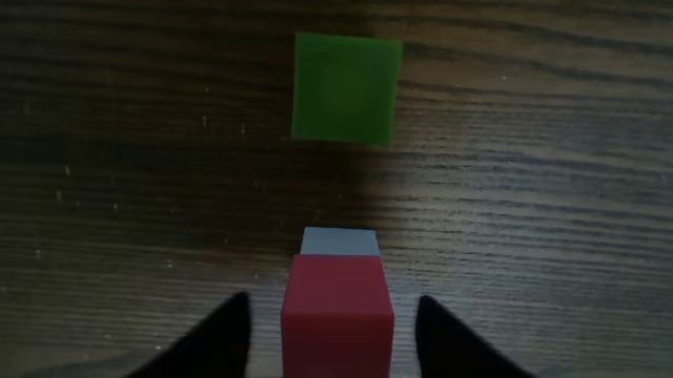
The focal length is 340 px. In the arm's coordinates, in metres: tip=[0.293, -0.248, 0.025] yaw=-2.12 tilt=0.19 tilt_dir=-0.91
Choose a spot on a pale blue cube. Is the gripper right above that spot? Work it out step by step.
Pale blue cube: at (340, 243)
Spot straight below the gripper: (329, 315)
Gap right in the picture ≈ 0.004 m
Gap up in the picture ≈ 0.012 m
Picture right, in the arm's axes = (cos(yaw), sin(yaw)) = (cos(-2.12), sin(-2.12)) = (-0.522, -0.853)
Picture up, in the arm's axes = (-sin(yaw), cos(yaw)) = (0.853, -0.522)
Move = gap right × picture right + gap up × picture up = 0.004 × (-0.522, -0.853) + 0.012 × (0.853, -0.522) = (0.008, -0.010) m
New position = tip + move = (0.293, -0.248) + (0.008, -0.010) = (0.301, -0.258) m
Distance to move = √(0.008² + (-0.010)²) = 0.013 m
Lined up (within 0.02 m)? 0.013 < 0.02, so yes
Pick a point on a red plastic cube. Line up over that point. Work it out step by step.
Red plastic cube: at (337, 320)
Spot straight below the gripper: (329, 315)
Gap right in the picture ≈ 0.001 m
Gap up in the picture ≈ 0.011 m
Picture right, in the arm's axes = (cos(yaw), sin(yaw)) = (cos(-2.12), sin(-2.12)) = (-0.522, -0.853)
Picture up, in the arm's axes = (-sin(yaw), cos(yaw)) = (0.853, -0.522)
Move = gap right × picture right + gap up × picture up = 0.001 × (-0.522, -0.853) + 0.011 × (0.853, -0.522) = (0.009, -0.007) m
New position = tip + move = (0.293, -0.248) + (0.009, -0.007) = (0.302, -0.255) m
Distance to move = √(0.009² + (-0.007)²) = 0.011 m
Lined up before moving (within 0.02 m)? 0.011 < 0.02, so yes
